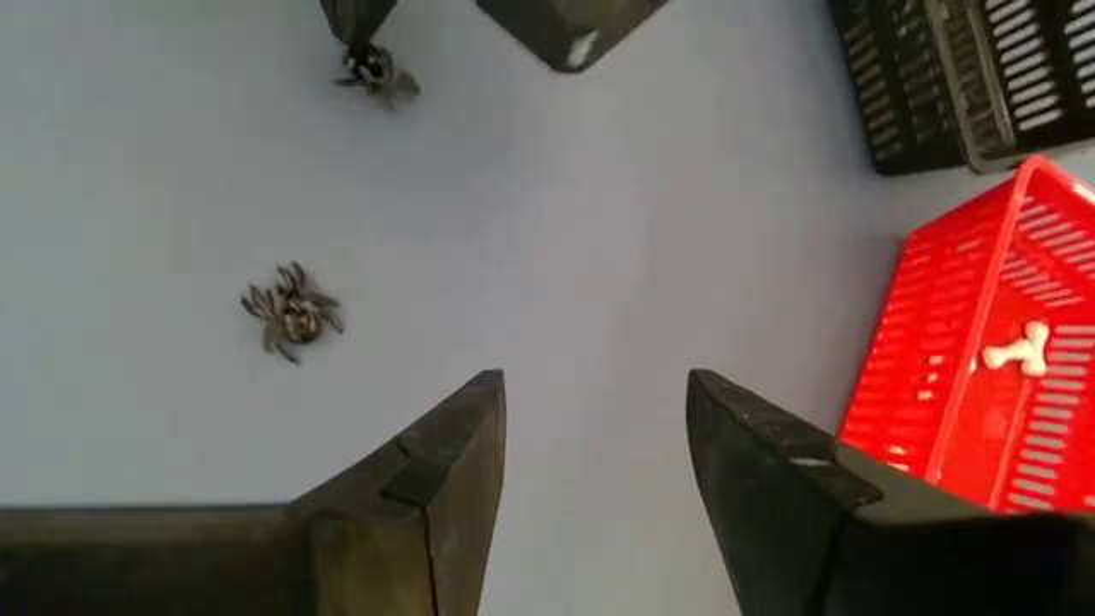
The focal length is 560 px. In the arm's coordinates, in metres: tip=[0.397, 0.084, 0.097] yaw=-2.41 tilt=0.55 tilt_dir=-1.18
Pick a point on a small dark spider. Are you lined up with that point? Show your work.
Small dark spider: at (295, 308)
Where the gripper would land: (521, 397)
Offset right in the picture ≈ -0.079 m
Offset up in the picture ≈ 0.030 m
Picture right, in the arm's axes = (cos(yaw), sin(yaw)) = (cos(-2.41), sin(-2.41)) = (-0.744, -0.668)
Picture up, in the arm's axes = (-sin(yaw), cos(yaw)) = (0.668, -0.744)
Move = offset right · picture right + offset up · picture up = -0.079 · (-0.744, -0.668) + 0.030 · (0.668, -0.744) = (0.079, 0.030) m
Target = tip + move = (0.397, 0.084) + (0.079, 0.030) = (0.476, 0.114) m
Distance to move = √(0.079² + 0.030²) = 0.085 m
Lined up (within 0.02 m)? 0.085 ≥ 0.02, so no
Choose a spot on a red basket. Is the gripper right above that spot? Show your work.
Red basket: at (982, 428)
Where the gripper would land: (521, 397)
Offset right in the picture ≈ 0.213 m
Offset up in the picture ≈ -0.014 m
Picture right, in the arm's axes = (cos(yaw), sin(yaw)) = (cos(-2.41), sin(-2.41)) = (-0.744, -0.668)
Picture up, in the arm's axes = (-sin(yaw), cos(yaw)) = (0.668, -0.744)
Move = offset right · picture right + offset up · picture up = 0.213 · (-0.744, -0.668) + (-0.014) · (0.668, -0.744) = (-0.168, -0.132) m
Target = tip + move = (0.397, 0.084) + (-0.168, -0.132) = (0.229, -0.048) m
Distance to move = √((-0.168)² + (-0.132)²) = 0.214 m
Lined up (within 0.02 m)? 0.214 ≥ 0.02, so no
